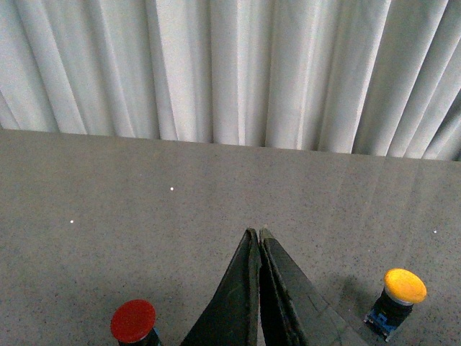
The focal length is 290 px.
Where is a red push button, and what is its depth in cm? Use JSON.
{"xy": [133, 320], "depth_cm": 23.4}
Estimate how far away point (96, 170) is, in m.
0.617
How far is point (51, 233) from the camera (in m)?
0.445
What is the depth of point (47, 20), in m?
0.581
